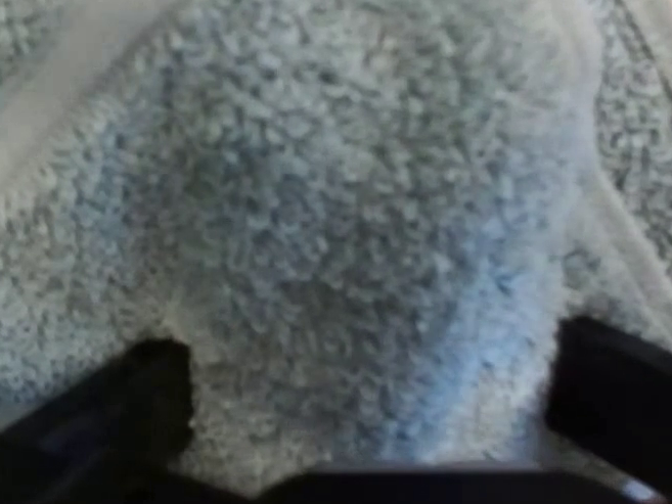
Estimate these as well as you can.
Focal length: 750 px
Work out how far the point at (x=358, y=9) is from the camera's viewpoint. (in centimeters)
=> 12.0
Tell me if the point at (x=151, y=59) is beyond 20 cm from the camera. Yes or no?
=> No.
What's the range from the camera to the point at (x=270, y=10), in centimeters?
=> 11.7
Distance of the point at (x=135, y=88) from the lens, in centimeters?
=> 11.8
